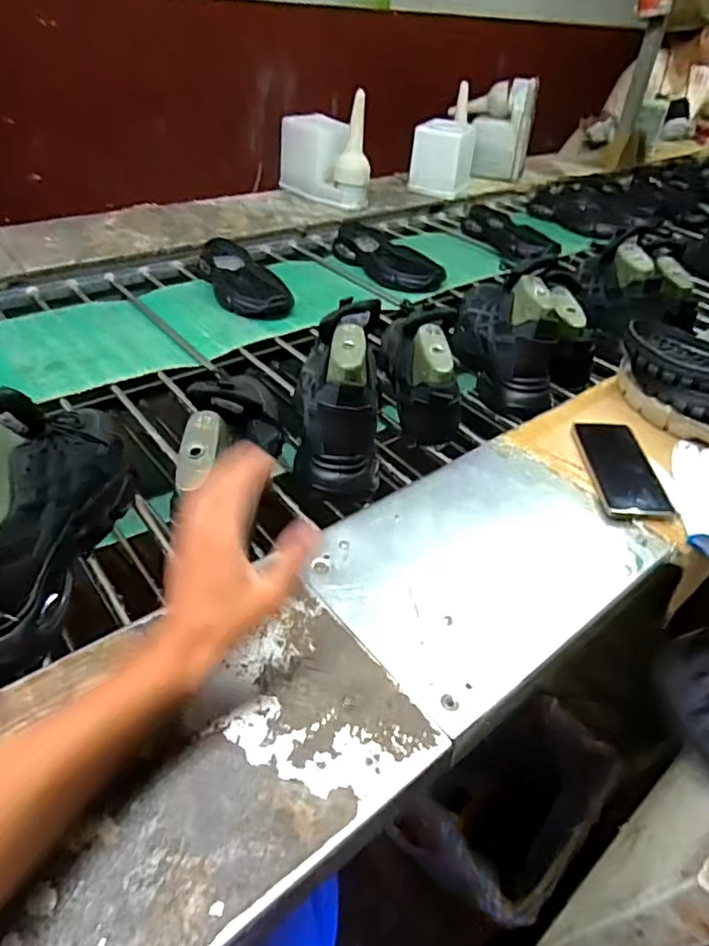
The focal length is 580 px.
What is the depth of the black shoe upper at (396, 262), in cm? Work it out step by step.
Edges: (337, 230), (436, 290)
True size across the view ≈ 25.3 cm
Size in pixels = √((436 - 337)² + (290 - 230)²) = 116 px
Distance = focal length · true size / size in pixels = 580 · 25.3 / 116 = 126.5 cm
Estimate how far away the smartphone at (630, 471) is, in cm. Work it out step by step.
Edges: (593, 423), (644, 519)
True size across the view ≈ 13.0 cm
Size in pixels = √((644 - 593)² + (519 - 423)²) = 109 px
Distance = focal length · true size / size in pixels = 580 · 13.0 / 109 = 69.2 cm
